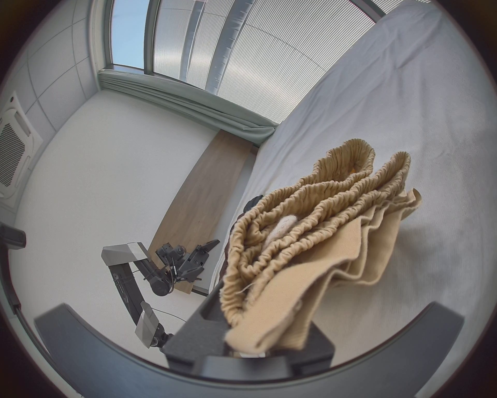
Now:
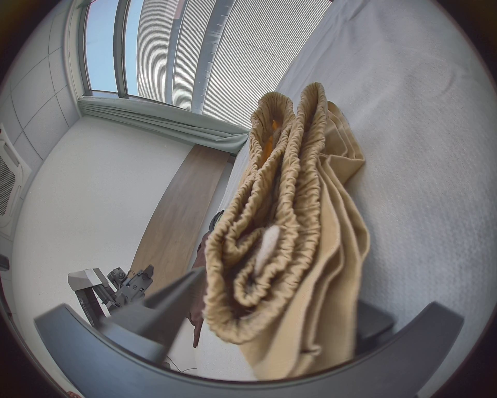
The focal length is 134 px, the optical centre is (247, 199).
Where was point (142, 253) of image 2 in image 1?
[164, 230]
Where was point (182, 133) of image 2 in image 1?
[209, 118]
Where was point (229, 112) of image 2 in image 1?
[259, 104]
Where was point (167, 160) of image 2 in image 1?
[191, 142]
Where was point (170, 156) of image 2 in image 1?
[195, 139]
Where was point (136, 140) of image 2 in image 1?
[160, 119]
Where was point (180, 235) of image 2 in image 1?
[204, 216]
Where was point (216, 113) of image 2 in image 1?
[246, 103]
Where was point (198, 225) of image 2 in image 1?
[221, 207]
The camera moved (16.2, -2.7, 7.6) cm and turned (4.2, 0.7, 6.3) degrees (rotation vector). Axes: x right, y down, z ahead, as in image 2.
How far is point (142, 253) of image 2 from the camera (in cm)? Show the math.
Match in image 1: (164, 230)
Lens distortion: too large to triangulate
Depth by eye ≈ 75.7 cm
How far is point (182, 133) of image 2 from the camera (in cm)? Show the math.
Match in image 1: (209, 118)
Lens distortion: too large to triangulate
Depth by eye ≈ 115.3 cm
